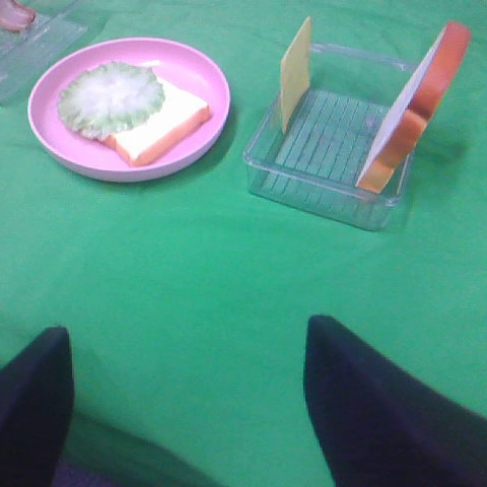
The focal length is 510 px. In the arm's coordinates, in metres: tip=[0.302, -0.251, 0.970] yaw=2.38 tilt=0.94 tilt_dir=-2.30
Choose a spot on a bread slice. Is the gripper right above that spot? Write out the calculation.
Bread slice: pixel (142, 144)
Going straight down, the gripper lands at: (187, 481)
Offset right in the picture ~ -0.038 m
Offset up in the picture ~ 0.289 m
Picture right, in the arm's axes = (cos(yaw), sin(yaw)) = (cos(2.38), sin(2.38)) = (-0.724, 0.690)
Picture up, in the arm's axes = (-sin(yaw), cos(yaw)) = (-0.690, -0.724)
Move = offset right * picture right + offset up * picture up = -0.038 * (-0.724, 0.690) + 0.289 * (-0.690, -0.724) = (-0.172, -0.235) m
New position = tip + move = (0.302, -0.251) + (-0.172, -0.235) = (0.130, -0.486) m
Length of the move = sqrt((-0.172)**2 + (-0.235)**2) = 0.291 m
Lined up (within 0.02 m)? 0.291 >= 0.02, so no
